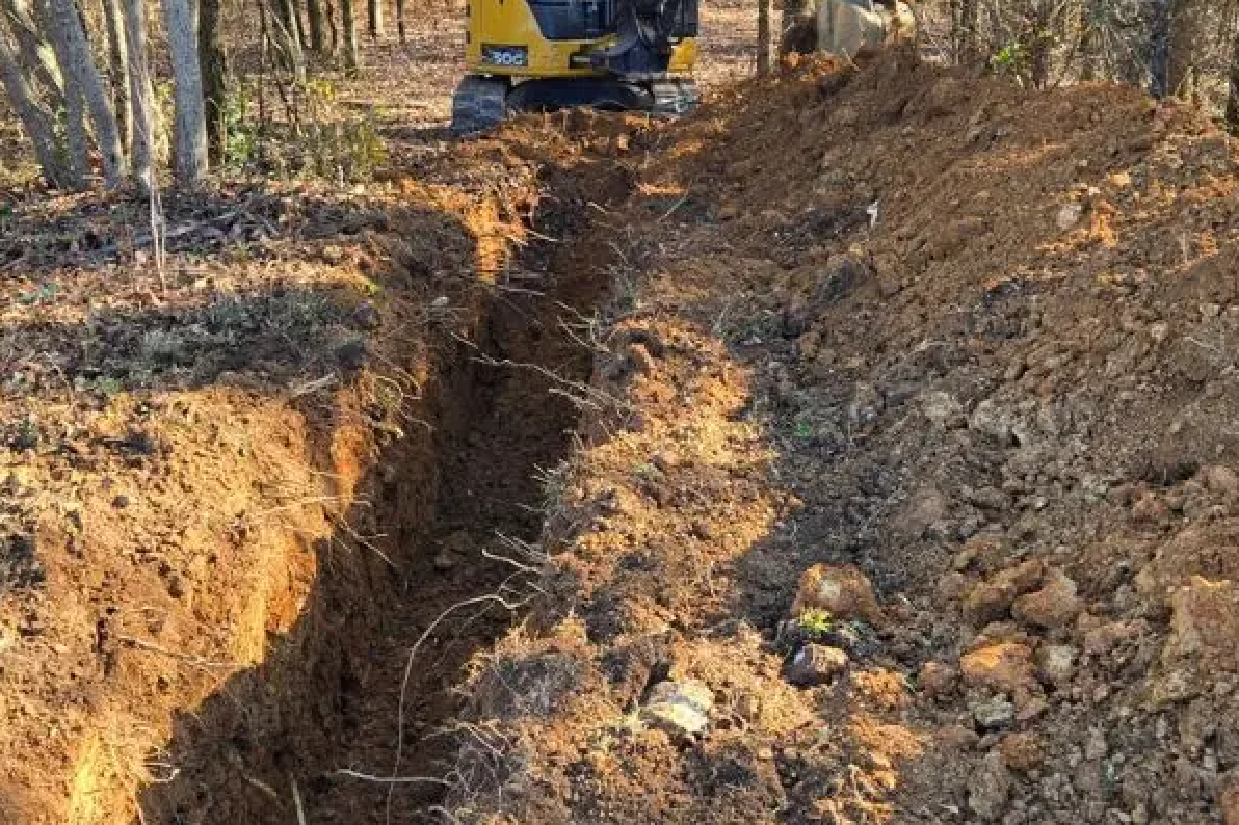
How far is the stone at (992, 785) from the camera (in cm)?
339.6
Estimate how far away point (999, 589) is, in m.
4.027
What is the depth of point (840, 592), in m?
4.203
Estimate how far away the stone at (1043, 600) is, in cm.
390.2
